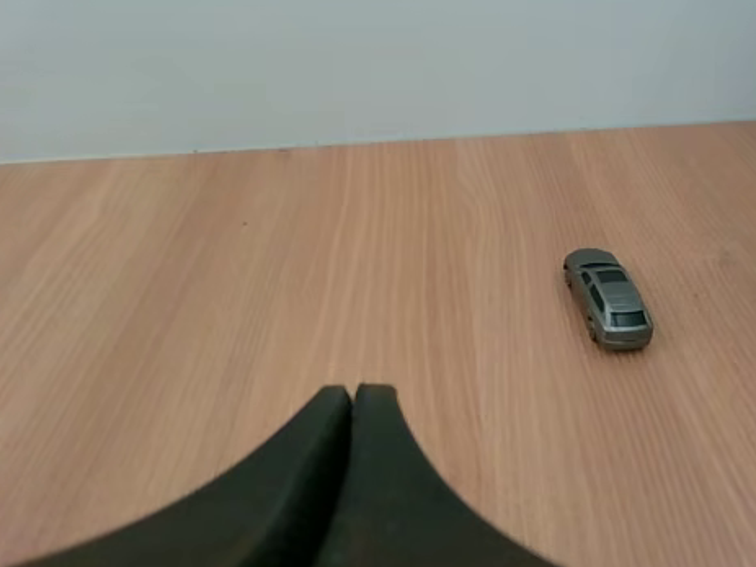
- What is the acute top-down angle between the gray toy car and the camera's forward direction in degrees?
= 1
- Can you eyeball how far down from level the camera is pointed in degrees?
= 39
